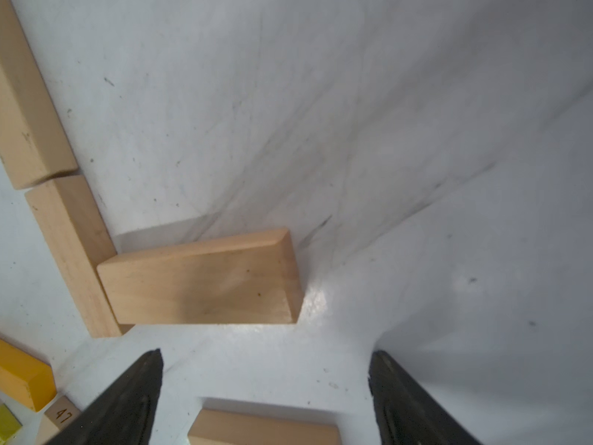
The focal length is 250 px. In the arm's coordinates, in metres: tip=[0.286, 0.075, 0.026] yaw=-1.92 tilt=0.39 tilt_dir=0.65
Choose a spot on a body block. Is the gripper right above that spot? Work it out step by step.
Body block: at (204, 285)
Where the gripper would land: (277, 341)
Error right in the picture ≈ -0.024 m
Error up in the picture ≈ 0.028 m
Picture right, in the arm's axes = (cos(yaw), sin(yaw)) = (cos(-1.92), sin(-1.92)) = (-0.342, -0.940)
Picture up, in the arm's axes = (-sin(yaw), cos(yaw)) = (0.940, -0.342)
Move = error right × picture right + error up × picture up = -0.024 × (-0.342, -0.940) + 0.028 × (0.940, -0.342) = (0.035, 0.013) m
Goal = tip + move = (0.286, 0.075) + (0.035, 0.013) = (0.321, 0.088) m
Distance to move = √(0.035² + 0.013²) = 0.037 m
Lined up (within 0.02 m)? 0.037 ≥ 0.02, so no
